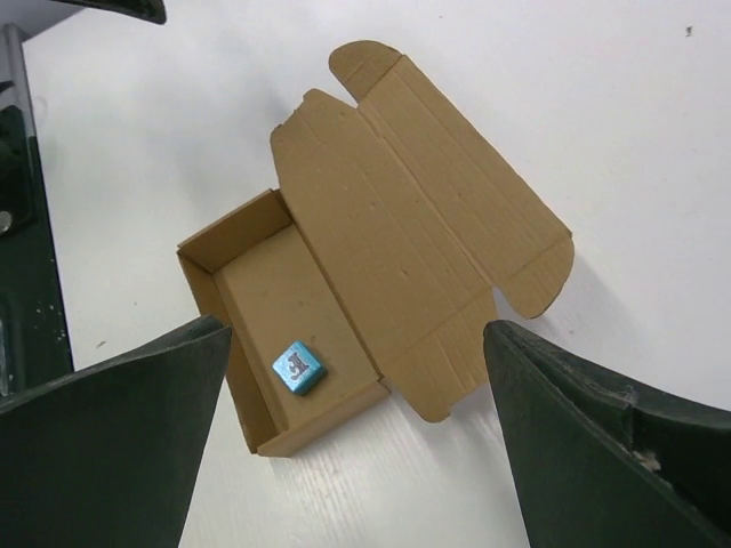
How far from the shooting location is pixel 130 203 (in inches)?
18.13

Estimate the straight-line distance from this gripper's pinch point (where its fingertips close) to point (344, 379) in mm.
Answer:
199

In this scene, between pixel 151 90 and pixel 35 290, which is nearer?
pixel 35 290

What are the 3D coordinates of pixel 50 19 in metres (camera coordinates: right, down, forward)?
(-0.463, -0.372, 0.660)

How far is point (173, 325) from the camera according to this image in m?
0.39

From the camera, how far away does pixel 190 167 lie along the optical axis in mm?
462

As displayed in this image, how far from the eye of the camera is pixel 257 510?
317 millimetres

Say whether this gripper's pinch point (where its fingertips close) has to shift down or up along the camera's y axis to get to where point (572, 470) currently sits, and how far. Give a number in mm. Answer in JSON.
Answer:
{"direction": "down", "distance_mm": 21}

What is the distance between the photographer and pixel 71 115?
0.54 m

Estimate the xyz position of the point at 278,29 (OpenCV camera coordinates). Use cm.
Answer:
(-9.8, -28.0, 51.6)

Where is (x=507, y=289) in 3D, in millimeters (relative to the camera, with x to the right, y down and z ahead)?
(79, 10, 245)

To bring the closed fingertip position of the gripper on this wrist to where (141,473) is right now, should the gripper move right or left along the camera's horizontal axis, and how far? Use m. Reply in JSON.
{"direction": "left", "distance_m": 0.043}

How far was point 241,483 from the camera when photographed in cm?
32.7

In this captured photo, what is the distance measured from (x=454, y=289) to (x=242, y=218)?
0.625 feet

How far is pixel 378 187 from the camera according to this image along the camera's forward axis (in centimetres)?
30.5

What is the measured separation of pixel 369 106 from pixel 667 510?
30.3 cm

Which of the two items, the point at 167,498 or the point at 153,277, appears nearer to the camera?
the point at 167,498

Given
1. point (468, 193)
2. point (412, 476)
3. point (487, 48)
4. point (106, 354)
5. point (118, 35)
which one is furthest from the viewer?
point (118, 35)

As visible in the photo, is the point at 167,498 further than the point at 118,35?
No

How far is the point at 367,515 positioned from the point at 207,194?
32.0 cm

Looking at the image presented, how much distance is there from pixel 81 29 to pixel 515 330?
734mm

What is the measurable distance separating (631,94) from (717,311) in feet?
0.64

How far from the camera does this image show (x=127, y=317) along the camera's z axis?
40.7cm

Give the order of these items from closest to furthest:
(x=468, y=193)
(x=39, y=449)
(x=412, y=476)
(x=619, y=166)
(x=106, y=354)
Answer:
(x=39, y=449) → (x=468, y=193) → (x=412, y=476) → (x=619, y=166) → (x=106, y=354)

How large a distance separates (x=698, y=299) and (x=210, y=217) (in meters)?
0.40

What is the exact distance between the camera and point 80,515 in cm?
7.3

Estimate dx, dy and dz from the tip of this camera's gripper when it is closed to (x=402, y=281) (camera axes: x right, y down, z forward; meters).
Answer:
(0.028, -0.012, 0.134)
